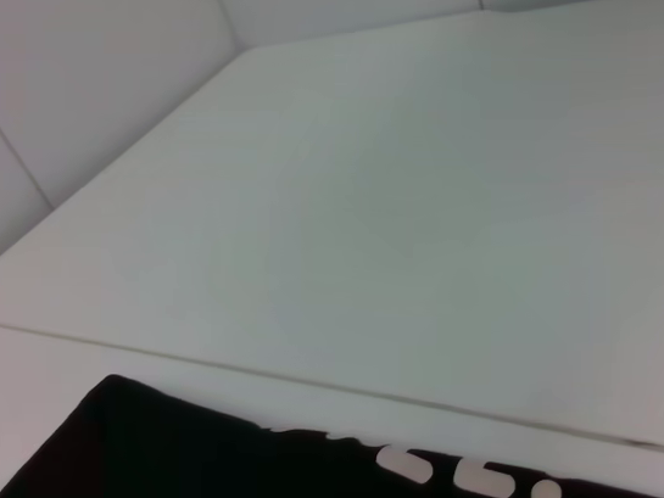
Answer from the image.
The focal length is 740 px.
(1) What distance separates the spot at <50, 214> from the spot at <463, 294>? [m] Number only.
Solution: 0.592
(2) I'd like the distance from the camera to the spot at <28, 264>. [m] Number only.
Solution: 0.810
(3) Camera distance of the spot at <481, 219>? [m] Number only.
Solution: 0.569
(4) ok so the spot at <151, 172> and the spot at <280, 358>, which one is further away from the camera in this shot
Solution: spot at <151, 172>
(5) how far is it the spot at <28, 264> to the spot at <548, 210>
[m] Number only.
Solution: 0.556
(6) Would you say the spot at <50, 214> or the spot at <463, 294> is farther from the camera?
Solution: spot at <50, 214>
